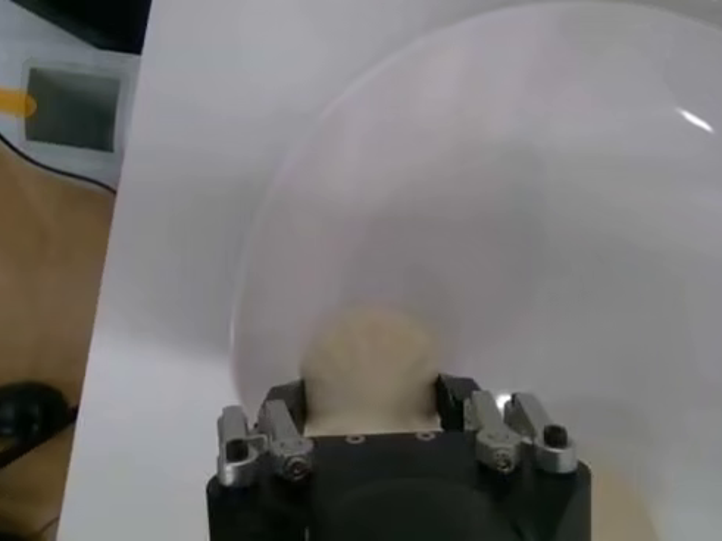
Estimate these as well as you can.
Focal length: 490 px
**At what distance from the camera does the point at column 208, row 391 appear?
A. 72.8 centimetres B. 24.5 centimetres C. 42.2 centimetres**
B. 24.5 centimetres

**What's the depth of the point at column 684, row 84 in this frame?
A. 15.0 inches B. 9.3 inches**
B. 9.3 inches

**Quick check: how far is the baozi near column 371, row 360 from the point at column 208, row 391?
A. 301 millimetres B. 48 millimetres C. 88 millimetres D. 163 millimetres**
C. 88 millimetres

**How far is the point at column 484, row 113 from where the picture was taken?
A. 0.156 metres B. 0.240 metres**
B. 0.240 metres

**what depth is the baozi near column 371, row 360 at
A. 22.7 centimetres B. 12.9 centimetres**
A. 22.7 centimetres

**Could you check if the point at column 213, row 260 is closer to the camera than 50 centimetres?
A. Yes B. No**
A. Yes

